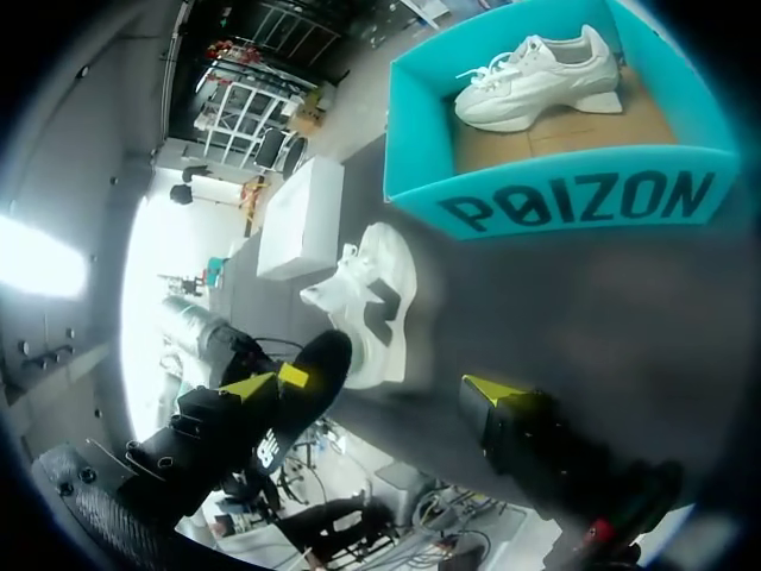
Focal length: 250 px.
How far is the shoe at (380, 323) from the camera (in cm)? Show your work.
Actual size ≈ 23.8 cm
Edge pixels: (343, 249), (405, 372)
Size in pixels = √((405 - 343)² + (372 - 249)²) = 138 px
Depth = focal length · actual size / size in pixels = 250 · 23.8 / 138 = 43.1 cm
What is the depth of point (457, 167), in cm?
35.9
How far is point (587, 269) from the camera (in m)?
0.21
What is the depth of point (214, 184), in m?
3.90
